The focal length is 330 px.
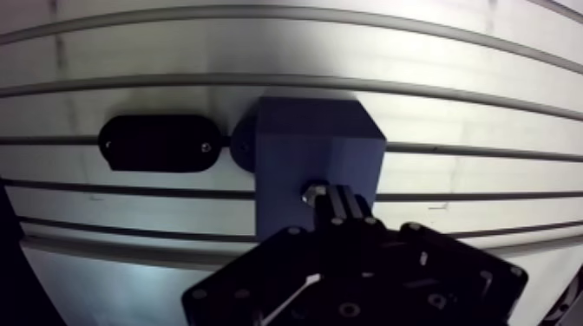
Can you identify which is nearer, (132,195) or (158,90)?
(158,90)

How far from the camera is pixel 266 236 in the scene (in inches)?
8.39

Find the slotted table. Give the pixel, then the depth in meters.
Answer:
(477, 113), 0.247 meters

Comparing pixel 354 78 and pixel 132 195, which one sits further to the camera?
pixel 132 195

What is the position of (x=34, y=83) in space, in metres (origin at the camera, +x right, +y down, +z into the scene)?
(-0.213, -0.072, 0.225)

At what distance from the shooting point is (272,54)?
226 mm

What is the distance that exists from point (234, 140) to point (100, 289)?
255 millimetres

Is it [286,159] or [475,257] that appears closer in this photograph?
[475,257]

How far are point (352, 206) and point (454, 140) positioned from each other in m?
0.165

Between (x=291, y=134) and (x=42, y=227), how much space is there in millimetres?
312

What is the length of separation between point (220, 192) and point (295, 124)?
119 millimetres

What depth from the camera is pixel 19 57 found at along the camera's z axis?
0.213m

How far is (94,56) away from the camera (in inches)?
8.67

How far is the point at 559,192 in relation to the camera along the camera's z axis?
0.298 m

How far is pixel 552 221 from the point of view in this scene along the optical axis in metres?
0.314

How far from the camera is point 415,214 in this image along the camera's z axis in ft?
0.976

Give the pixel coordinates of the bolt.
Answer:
(312, 191)

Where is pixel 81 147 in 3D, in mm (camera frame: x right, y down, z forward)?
(-175, -16, 257)

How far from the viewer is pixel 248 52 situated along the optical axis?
0.225m

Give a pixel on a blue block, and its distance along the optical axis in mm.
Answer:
(317, 143), 184 mm
